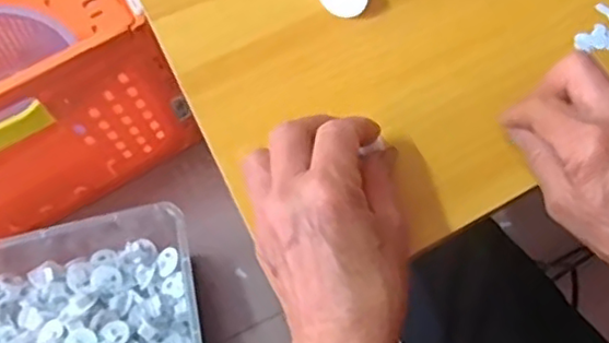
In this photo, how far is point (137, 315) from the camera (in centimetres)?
79.6

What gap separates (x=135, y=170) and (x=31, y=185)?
0.464ft

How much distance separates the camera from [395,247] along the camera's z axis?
33.6 cm

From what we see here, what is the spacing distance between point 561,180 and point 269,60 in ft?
0.649

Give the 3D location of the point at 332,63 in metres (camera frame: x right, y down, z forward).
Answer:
(0.020, -0.071, 0.440)

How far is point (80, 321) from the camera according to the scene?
783mm

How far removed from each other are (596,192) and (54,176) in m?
0.691

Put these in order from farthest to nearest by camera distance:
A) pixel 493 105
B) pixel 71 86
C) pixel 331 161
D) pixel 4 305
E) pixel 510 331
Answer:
1. pixel 4 305
2. pixel 71 86
3. pixel 510 331
4. pixel 493 105
5. pixel 331 161

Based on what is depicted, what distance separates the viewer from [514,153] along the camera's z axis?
0.398 metres

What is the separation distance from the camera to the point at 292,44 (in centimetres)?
44.3

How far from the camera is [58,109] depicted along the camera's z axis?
757 millimetres

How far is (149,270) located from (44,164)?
0.559ft

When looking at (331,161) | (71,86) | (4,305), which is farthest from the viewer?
(4,305)

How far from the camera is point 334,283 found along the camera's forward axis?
32.1 cm

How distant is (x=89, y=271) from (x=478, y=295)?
49.2cm

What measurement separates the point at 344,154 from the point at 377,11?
0.152 meters

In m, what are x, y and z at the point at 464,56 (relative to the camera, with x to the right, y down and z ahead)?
(0.105, -0.075, 0.428)

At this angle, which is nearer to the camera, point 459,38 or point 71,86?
point 459,38

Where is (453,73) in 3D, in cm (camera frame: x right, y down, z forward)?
(9.6, -6.3, 42.4)

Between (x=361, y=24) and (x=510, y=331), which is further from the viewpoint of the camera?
(x=510, y=331)

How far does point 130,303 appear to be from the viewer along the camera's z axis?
813 mm

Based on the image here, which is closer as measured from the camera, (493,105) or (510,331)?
(493,105)

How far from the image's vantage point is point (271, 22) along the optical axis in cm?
44.4
